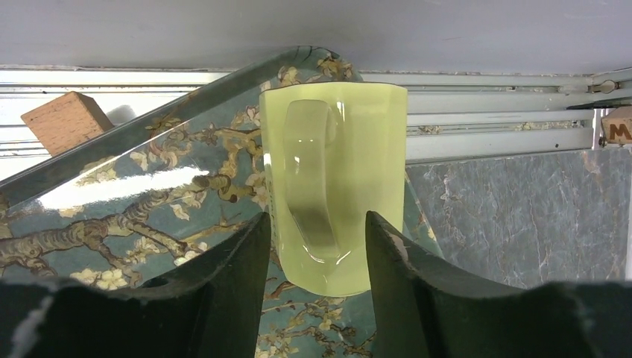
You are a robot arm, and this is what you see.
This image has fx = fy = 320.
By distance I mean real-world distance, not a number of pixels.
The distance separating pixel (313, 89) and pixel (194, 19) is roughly 2.7 inches.
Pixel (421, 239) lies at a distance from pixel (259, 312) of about 6.6 inches.
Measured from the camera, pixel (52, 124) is 6.9 inches away.
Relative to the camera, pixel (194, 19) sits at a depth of 6.0 inches.
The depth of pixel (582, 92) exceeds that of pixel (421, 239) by 4.4 inches.
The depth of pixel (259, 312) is 4.8 inches.
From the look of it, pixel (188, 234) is 8.2 inches from the camera.
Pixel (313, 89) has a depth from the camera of 5.7 inches.
